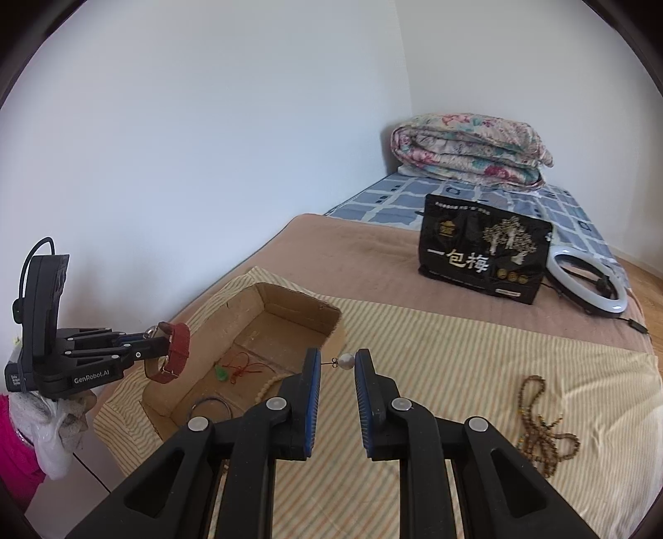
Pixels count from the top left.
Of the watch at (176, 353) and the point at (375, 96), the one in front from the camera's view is the watch at (176, 353).
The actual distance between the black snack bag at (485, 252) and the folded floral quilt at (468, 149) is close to 79.7cm.
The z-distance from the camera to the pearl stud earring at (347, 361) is 12.2cm.
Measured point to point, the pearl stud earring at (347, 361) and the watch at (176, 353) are 15.5cm apart.
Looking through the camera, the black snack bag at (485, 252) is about 37.3cm away.
